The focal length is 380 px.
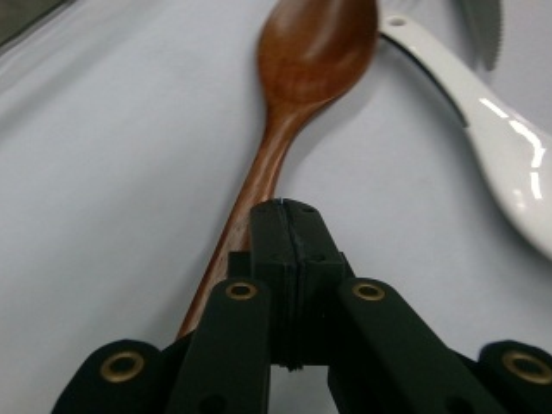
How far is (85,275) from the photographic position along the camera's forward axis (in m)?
0.108

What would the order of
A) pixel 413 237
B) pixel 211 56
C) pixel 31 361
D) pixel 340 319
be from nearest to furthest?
pixel 340 319
pixel 31 361
pixel 413 237
pixel 211 56

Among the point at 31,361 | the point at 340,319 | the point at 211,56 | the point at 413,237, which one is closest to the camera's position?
the point at 340,319

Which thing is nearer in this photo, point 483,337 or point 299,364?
point 299,364

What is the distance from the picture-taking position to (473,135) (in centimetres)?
12.5

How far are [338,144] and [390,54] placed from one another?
0.049 metres

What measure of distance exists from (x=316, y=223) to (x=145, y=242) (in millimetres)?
55

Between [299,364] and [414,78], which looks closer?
[299,364]

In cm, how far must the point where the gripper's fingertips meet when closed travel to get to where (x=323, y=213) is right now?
1.8

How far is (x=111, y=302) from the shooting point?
0.106 meters

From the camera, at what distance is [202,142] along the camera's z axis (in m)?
0.130

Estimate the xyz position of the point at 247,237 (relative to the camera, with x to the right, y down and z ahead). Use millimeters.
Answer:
(-7, 8, 96)

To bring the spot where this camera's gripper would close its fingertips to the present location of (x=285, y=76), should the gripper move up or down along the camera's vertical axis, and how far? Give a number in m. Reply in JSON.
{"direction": "up", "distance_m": 0.050}

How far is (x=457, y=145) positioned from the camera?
0.453 ft

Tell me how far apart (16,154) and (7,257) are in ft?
0.122

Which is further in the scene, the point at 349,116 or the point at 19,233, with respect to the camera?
the point at 349,116

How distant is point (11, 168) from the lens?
11.9cm

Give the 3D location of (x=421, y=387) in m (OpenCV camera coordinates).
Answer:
(0.019, 0.024, 0.050)

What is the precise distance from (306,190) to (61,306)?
0.082m

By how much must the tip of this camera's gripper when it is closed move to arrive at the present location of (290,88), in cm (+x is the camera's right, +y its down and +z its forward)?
(0.3, -4.6, 0.8)

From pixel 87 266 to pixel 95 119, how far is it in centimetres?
5.4

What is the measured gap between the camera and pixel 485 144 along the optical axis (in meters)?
0.124

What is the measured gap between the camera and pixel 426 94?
0.146 m

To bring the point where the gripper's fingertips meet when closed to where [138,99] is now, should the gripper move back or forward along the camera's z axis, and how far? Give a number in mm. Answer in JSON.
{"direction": "forward", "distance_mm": 21}

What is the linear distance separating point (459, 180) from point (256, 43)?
9.2cm

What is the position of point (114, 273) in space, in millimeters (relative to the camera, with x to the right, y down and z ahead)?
(-49, 20, 109)

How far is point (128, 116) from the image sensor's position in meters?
0.131
